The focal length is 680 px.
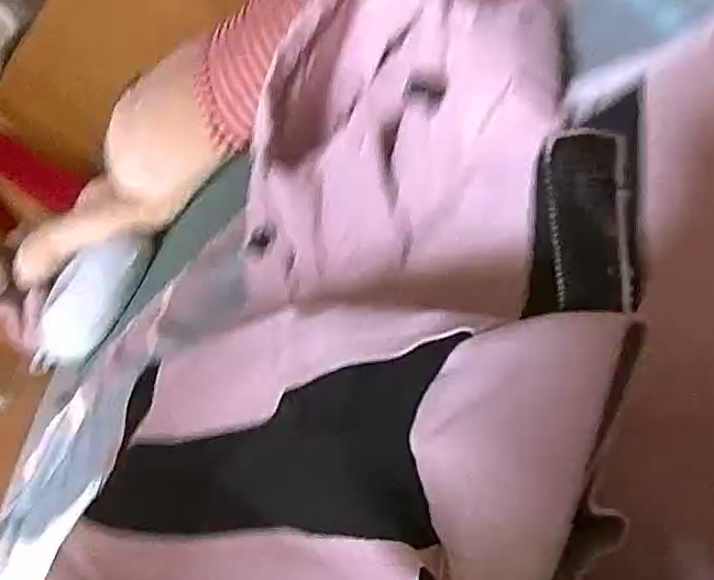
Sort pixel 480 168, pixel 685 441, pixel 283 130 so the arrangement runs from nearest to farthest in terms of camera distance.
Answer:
pixel 685 441 < pixel 480 168 < pixel 283 130

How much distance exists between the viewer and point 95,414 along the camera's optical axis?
2.678 feet

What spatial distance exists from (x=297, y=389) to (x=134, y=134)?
0.958 metres

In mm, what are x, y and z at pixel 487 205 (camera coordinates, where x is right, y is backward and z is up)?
(63, -327, 43)

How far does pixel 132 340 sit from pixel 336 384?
69.9cm

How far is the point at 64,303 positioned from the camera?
1.028m

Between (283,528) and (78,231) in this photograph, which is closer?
(283,528)

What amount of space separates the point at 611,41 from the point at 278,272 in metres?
0.277

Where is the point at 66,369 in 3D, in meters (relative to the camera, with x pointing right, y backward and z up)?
(-0.512, -1.097, -0.116)

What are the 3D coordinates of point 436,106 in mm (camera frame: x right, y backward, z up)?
(43, -384, 109)

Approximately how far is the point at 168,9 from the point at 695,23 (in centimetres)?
109.7

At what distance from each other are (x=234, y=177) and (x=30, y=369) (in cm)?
49.6

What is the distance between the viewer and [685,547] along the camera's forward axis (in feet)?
0.473

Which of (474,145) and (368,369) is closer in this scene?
(368,369)

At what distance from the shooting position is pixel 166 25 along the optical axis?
4.042 feet

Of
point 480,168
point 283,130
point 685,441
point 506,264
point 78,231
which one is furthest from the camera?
point 78,231

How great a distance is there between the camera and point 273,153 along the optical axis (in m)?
0.513

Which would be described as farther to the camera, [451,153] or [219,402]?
[451,153]

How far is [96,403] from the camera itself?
2.748 ft

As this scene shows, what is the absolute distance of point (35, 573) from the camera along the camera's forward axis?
2.191ft

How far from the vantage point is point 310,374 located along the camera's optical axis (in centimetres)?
25.3

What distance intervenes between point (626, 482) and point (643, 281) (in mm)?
68

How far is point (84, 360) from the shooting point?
1.069 metres
